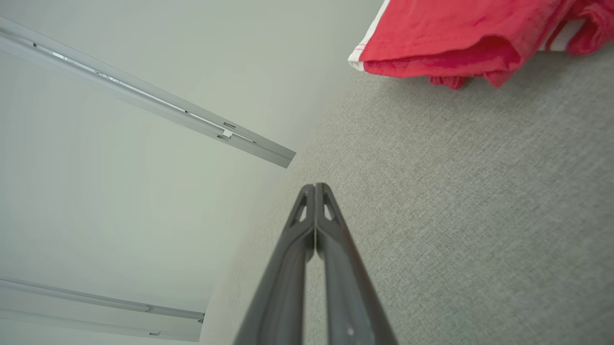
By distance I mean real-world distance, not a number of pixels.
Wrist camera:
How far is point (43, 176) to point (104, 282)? approx. 22.6 inches
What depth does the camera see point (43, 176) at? approx. 28.8 inches
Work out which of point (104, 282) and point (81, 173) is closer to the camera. point (81, 173)
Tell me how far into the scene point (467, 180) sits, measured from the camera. approx. 5.9 inches
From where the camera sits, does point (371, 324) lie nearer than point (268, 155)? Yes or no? yes
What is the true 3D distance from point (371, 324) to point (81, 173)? approx. 40.1 inches
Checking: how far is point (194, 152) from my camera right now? approx. 30.1 inches
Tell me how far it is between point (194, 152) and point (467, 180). approx. 30.5 inches
